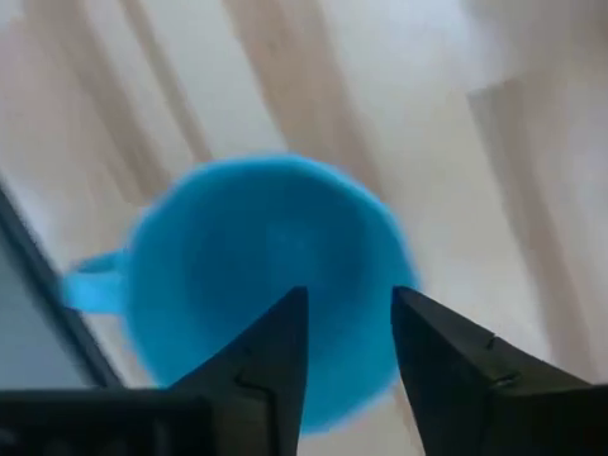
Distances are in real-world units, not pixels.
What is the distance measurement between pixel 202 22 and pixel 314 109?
6.4 cm

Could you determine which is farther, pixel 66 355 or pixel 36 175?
pixel 66 355

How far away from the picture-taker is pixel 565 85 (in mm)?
185

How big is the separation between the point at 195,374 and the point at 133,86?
0.17 m

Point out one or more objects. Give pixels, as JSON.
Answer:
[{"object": "light blue mug", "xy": [265, 285]}]

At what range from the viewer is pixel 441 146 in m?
0.20

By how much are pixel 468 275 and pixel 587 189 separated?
70mm

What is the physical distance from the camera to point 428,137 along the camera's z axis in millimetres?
195

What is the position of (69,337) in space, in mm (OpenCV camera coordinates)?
(-130, 60, 226)

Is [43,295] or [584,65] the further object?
[43,295]

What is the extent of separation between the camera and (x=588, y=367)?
0.22 m

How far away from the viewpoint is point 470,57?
0.18 meters

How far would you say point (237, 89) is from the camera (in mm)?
193

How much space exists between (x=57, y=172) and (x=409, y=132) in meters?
0.18

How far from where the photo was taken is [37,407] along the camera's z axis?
3.5cm

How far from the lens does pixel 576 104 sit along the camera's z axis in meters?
0.19

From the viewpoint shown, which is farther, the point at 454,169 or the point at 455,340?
the point at 454,169

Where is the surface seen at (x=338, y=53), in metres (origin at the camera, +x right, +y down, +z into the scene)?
(0.016, -0.079, 0.187)
